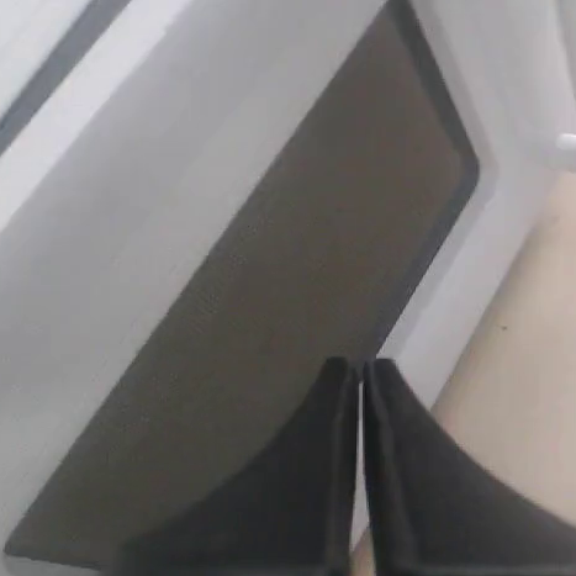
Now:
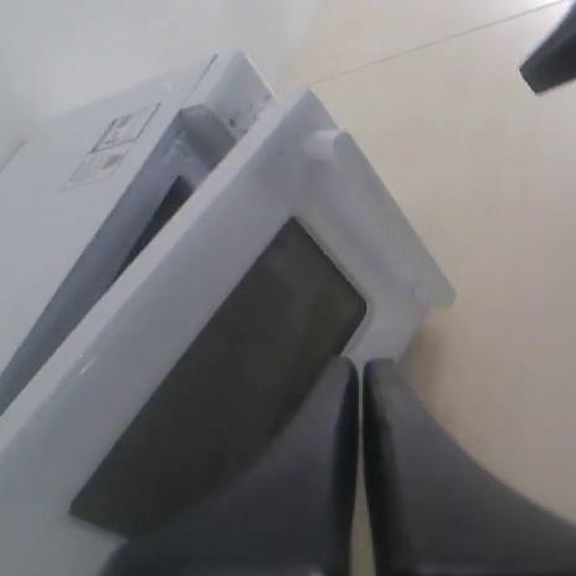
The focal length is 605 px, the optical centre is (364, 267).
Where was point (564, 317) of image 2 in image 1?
out of view
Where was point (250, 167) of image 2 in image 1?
out of view
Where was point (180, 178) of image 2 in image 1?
out of view
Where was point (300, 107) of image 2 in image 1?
out of view
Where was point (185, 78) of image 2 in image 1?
out of view
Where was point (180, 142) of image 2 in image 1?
out of view
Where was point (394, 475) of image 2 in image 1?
on the gripper
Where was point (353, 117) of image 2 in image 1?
out of view
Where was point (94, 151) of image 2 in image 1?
out of view
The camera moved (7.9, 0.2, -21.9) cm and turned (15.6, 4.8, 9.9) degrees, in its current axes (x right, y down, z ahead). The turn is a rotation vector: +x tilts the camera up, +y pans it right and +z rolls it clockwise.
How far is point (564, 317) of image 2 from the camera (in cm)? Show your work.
Match in image 1: out of view, so can't triangulate
Estimated depth ≈ 50.0 cm
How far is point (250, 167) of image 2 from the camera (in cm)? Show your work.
Match in image 1: out of view, so can't triangulate
Estimated depth ≈ 40.4 cm
